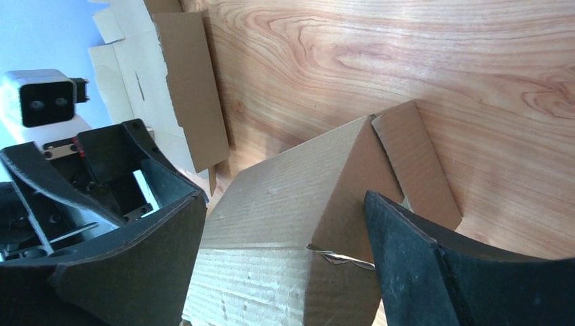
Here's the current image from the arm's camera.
How far into the scene is the surface at (147, 230), counting from the camera, in millimeters? Roughly is fine. Leave out the unit.
91

From where this photo was taken, how far away is the surface at (66, 232), in millimeters? Roughly is fine. Leave out the unit.
225

Could you estimate how far the surface at (285, 255) is from the camera, in millimeters? Roughly is fine. Leave out the unit.
131

the depth at the surface at (314, 298), in millimeters? Roughly is fine. Leave out the unit.
116

What is the true 3D distance from the surface at (66, 232) to the surface at (147, 230), in millimeters? Roughly is fine. Leave out the unit.
188

Estimate the camera's range to the surface at (74, 176). Give it in millimeters. Roughly is fine. Leave out the unit.
259

